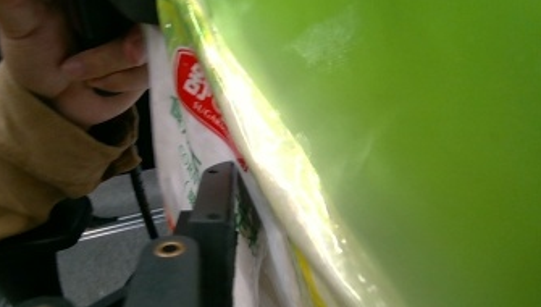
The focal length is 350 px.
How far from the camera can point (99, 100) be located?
0.775 ft

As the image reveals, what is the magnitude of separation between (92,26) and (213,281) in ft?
0.56

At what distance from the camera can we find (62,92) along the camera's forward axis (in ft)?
0.74

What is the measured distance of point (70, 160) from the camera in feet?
0.86

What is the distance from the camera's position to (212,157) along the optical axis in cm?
11.5

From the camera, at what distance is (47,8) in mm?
176

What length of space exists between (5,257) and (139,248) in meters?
0.97

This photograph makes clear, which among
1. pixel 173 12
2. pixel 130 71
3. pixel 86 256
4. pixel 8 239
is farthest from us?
pixel 86 256

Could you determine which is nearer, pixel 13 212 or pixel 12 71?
pixel 12 71

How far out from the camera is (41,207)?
304mm

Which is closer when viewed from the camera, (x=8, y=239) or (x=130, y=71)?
(x=130, y=71)

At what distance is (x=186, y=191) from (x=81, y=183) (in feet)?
0.63

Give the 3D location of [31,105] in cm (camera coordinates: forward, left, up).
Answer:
(22.6, 16.2, 3.2)

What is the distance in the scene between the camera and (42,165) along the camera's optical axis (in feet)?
0.86

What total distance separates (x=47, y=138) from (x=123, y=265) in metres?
1.10

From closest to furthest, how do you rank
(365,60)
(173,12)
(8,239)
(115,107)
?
(365,60), (173,12), (115,107), (8,239)

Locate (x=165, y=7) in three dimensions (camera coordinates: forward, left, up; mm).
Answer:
(116, 35, 49)

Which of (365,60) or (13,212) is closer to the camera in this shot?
(365,60)

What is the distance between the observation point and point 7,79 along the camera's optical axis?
217 mm

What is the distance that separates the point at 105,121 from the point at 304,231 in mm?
247

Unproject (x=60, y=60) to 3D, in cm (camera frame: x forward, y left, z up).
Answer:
(20.3, 12.6, 5.6)

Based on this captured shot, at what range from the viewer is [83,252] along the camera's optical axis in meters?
1.26

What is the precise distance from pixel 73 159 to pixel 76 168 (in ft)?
0.04
